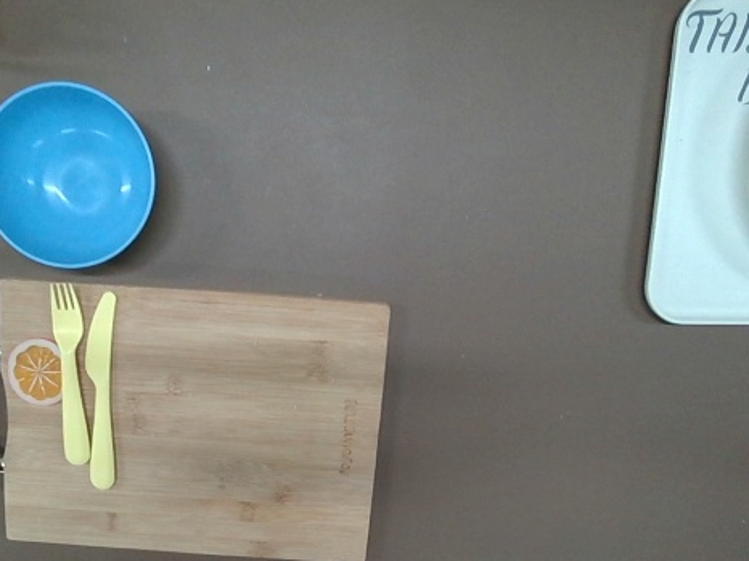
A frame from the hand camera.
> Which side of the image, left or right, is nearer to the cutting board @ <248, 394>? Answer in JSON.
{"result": "left"}
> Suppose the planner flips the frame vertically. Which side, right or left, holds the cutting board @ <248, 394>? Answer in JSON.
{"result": "left"}
